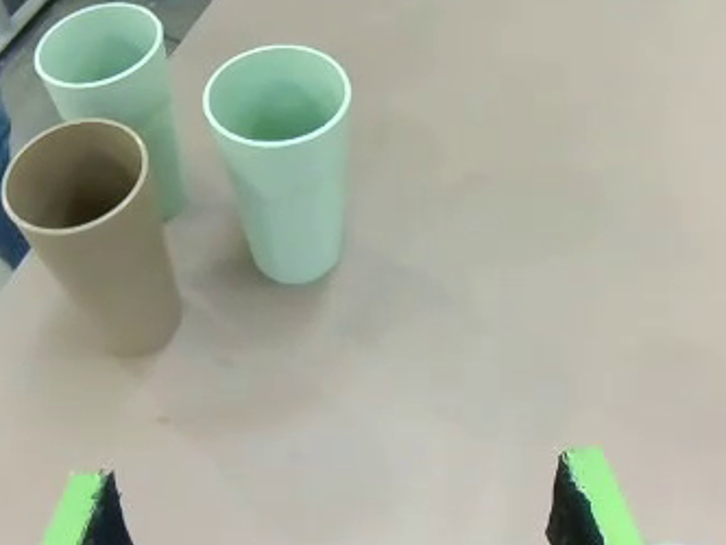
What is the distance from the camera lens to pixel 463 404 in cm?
52.1

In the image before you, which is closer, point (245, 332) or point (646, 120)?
point (245, 332)

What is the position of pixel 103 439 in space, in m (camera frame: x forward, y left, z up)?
(0.504, 0.172, -0.114)

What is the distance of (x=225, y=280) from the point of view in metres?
0.577

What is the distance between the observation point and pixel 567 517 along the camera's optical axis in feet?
0.409

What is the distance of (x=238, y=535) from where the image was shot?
470 mm

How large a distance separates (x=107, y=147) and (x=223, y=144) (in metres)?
0.073

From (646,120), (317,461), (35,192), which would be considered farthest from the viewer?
(646,120)

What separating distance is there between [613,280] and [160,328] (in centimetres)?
33.2

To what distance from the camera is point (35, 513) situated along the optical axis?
47.2cm

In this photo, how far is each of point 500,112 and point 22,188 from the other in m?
0.412

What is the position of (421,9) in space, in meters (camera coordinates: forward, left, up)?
(0.757, -0.063, 0.260)

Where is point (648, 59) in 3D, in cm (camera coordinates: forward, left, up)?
(71.9, -28.2, 20.2)

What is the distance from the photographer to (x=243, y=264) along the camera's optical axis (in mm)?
585

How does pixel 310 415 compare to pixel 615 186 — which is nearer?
pixel 310 415

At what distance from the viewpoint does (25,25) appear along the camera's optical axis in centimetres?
219.3

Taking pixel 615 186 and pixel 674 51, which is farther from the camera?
pixel 674 51

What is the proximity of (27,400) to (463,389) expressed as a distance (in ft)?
0.996

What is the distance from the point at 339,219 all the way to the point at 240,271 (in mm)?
95

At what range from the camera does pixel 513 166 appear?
640 millimetres

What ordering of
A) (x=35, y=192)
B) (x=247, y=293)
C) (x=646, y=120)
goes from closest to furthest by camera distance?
(x=35, y=192) < (x=247, y=293) < (x=646, y=120)

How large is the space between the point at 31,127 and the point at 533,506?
1.830 m

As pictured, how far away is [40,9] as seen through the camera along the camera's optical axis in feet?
7.366
